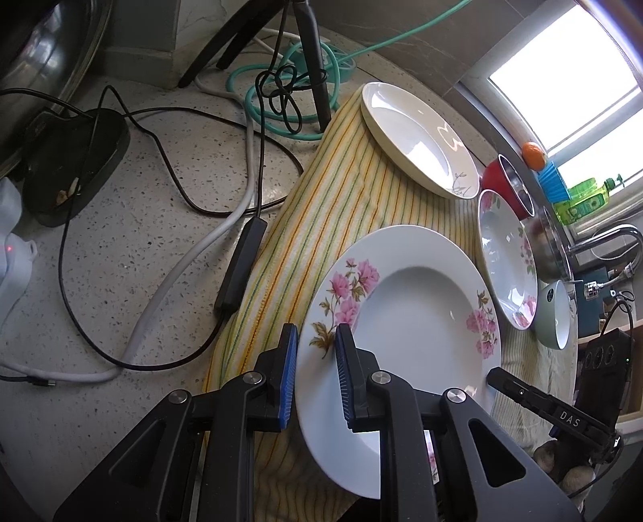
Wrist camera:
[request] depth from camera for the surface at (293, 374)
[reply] 0.093m
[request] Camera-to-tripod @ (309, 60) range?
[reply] 0.163m
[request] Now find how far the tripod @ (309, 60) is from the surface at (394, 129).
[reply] 0.125m
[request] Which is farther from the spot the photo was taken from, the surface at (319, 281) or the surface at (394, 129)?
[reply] the surface at (394, 129)
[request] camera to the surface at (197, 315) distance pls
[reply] 0.153m
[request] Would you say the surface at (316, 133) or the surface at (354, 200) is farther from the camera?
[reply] the surface at (316, 133)
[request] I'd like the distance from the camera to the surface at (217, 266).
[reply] 0.168m
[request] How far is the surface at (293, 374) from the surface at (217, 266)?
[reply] 0.106m
